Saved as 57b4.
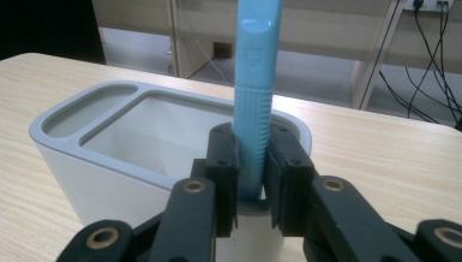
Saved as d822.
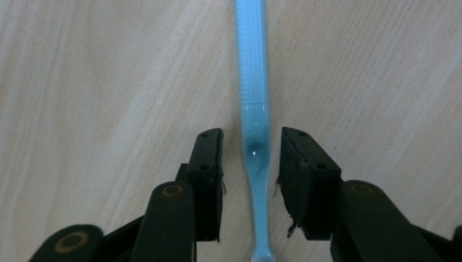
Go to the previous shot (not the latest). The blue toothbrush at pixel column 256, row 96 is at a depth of 8.1 cm.
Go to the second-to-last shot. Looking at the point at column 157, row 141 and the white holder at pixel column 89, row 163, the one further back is the point at column 157, row 141.
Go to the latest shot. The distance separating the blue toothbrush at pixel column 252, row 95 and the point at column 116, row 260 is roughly 7.6 cm.
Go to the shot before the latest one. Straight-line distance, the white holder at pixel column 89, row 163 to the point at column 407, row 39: 145.4 cm.
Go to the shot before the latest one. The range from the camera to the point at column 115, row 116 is 15.3 cm.
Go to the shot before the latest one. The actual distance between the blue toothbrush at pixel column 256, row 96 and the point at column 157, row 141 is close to 13.6 cm.
